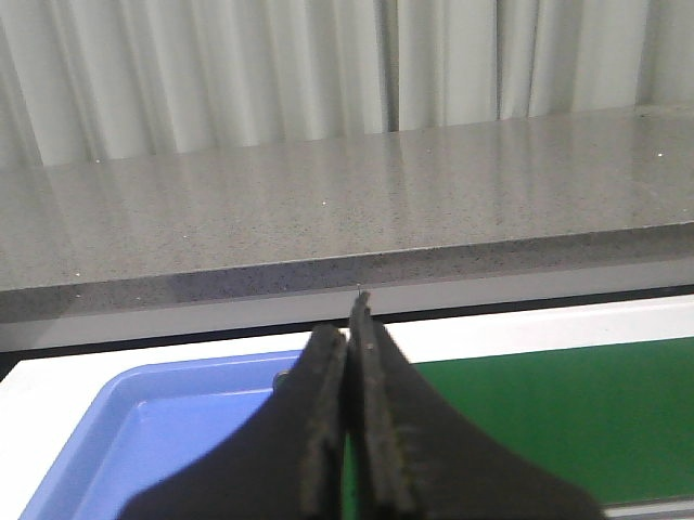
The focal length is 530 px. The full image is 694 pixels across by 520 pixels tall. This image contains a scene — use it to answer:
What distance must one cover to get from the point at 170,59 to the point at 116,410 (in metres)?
0.825

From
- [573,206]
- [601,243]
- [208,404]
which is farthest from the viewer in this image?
[573,206]

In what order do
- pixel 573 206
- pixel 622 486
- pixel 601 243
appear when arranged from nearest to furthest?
pixel 622 486 < pixel 601 243 < pixel 573 206

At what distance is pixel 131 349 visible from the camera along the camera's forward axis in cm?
65.5

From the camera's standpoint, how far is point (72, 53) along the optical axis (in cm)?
113.4

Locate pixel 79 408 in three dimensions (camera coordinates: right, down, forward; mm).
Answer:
(-274, 177, 548)

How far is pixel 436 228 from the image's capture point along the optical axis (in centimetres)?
65.6

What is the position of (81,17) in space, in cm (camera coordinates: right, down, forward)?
(-53.5, -43.9, 107.8)

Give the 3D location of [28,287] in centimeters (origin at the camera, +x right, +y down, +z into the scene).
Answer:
(-36.5, 5.9, 61.3)

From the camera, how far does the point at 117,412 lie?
517 millimetres

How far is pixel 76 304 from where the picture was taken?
0.621 metres

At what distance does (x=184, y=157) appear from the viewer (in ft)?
3.818

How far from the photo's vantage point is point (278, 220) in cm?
73.5

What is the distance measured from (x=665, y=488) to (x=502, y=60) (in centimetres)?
98.9

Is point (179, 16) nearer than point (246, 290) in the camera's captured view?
No

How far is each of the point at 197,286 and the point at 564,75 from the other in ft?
3.123

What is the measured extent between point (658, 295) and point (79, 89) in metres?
1.165

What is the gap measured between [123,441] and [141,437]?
0.017 meters

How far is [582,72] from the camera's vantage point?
1186 millimetres

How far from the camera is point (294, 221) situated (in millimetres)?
725

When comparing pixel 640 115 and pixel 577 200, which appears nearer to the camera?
pixel 577 200

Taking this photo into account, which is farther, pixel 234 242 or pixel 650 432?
pixel 234 242

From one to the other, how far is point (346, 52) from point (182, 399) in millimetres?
831
